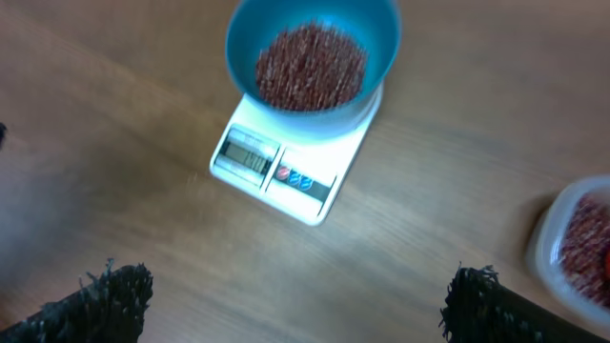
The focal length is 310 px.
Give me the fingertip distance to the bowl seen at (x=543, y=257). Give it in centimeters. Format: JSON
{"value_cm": 25}
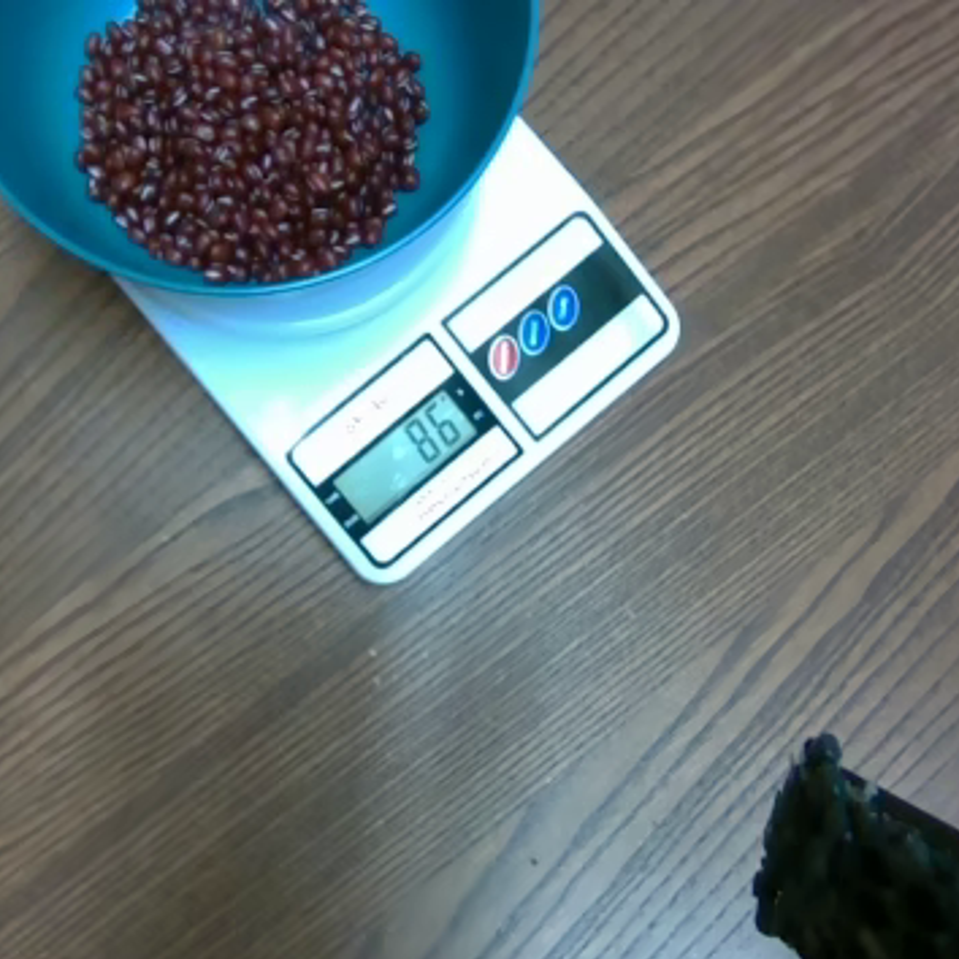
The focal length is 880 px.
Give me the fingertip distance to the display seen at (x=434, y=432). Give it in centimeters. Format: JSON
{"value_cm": 23}
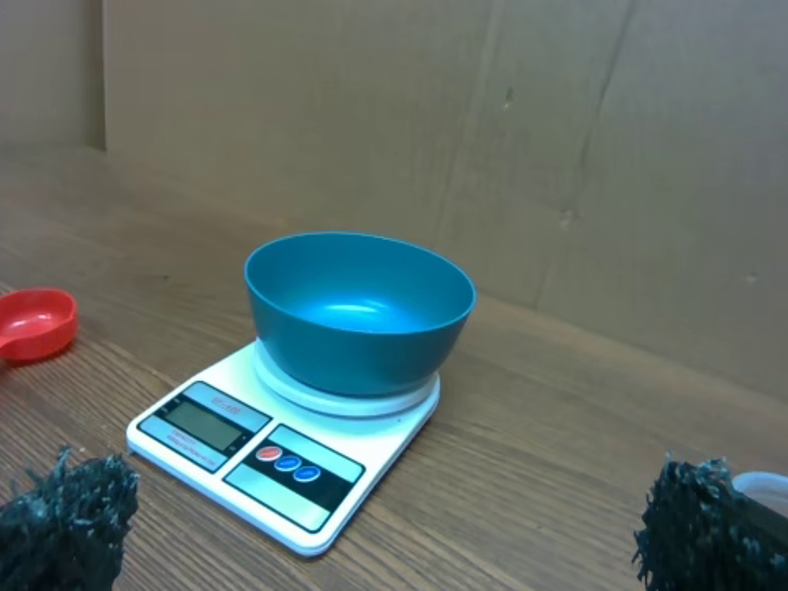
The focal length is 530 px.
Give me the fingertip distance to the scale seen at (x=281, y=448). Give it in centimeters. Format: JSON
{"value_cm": 26}
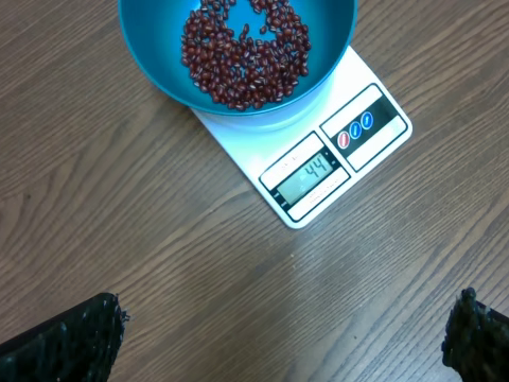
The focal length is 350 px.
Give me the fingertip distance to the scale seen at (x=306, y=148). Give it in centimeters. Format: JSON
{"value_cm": 23}
